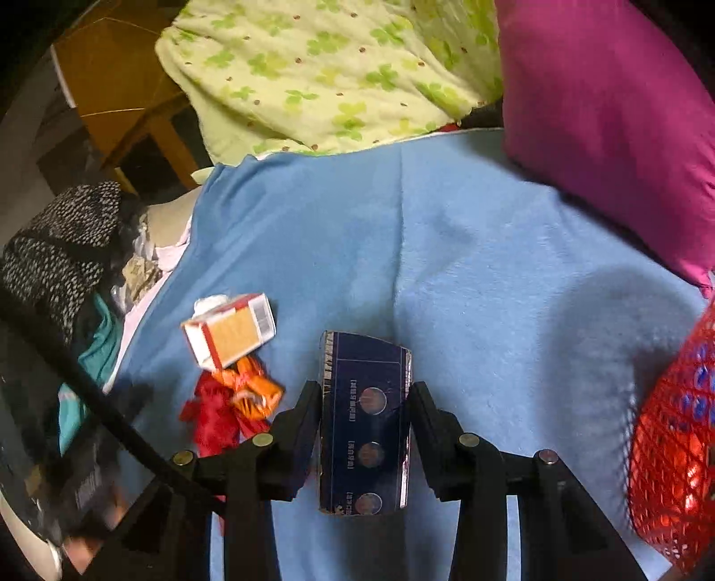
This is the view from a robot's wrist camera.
**Question:** Does the camera see the blue blanket seen at 469,291 at a greater distance than the dark blue flat pack seen at 364,429? Return a boolean.
**Answer:** True

**Question:** Relative to the camera, is the spot at 422,496 nearer than the spot at 566,326? Return a boolean.
**Answer:** True

**Question:** The dark blue flat pack seen at 364,429 from the blue blanket seen at 469,291, distance? Give it in mm.
**Answer:** 162

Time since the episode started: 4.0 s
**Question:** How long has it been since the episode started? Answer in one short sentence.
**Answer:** It has been 4.0 s since the episode started.

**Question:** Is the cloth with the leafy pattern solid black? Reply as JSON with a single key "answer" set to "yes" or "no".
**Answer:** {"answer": "no"}

**Question:** Tell me if the spot at 405,326 is beyond 100 millimeters from the camera. Return a boolean.
**Answer:** True

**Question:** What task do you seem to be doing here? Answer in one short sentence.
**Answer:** I seem to be picking up or moving a dark blue box over a bed-like surface covered in blue cloth.

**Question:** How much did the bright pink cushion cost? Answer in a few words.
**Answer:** I can't tell from the photo.

